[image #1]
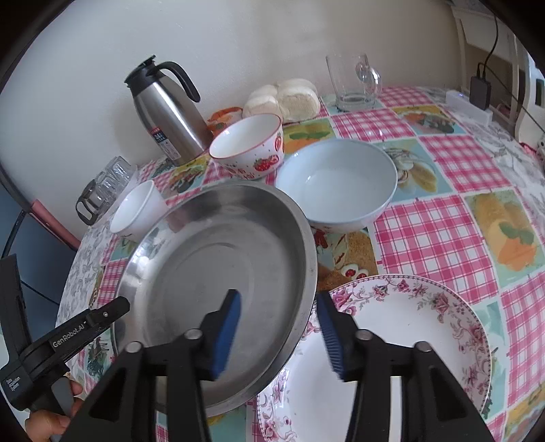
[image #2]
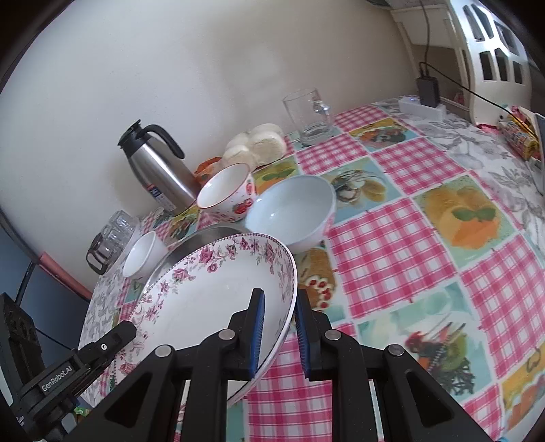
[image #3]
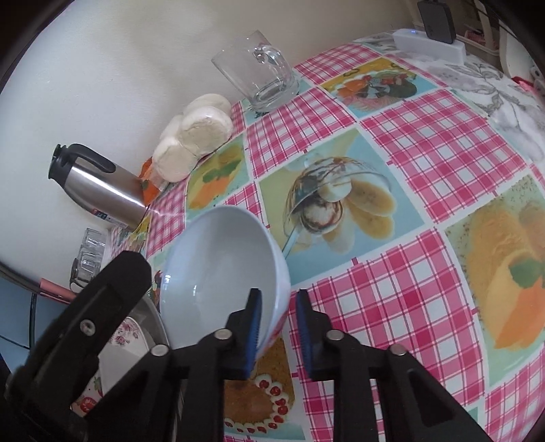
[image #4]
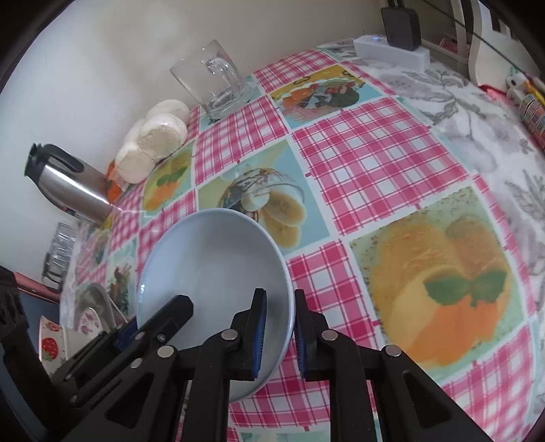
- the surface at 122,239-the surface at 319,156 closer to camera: The surface at 319,156
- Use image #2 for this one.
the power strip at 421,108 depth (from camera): 31 cm
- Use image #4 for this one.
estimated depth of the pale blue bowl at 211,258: 15 cm
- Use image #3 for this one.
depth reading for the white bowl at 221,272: 16 cm
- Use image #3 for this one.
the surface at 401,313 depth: 10 cm
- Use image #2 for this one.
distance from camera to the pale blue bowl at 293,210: 27 cm
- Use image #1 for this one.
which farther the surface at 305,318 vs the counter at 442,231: The counter at 442,231
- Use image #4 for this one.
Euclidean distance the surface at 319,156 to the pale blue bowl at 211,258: 12 cm
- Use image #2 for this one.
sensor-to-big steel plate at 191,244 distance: 30 cm
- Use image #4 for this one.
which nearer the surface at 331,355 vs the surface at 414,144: The surface at 331,355
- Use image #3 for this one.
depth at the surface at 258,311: 10 cm
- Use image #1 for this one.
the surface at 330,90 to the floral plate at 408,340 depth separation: 30 cm
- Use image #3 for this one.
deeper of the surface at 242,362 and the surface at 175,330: The surface at 175,330
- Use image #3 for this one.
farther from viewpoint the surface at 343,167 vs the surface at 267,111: The surface at 267,111
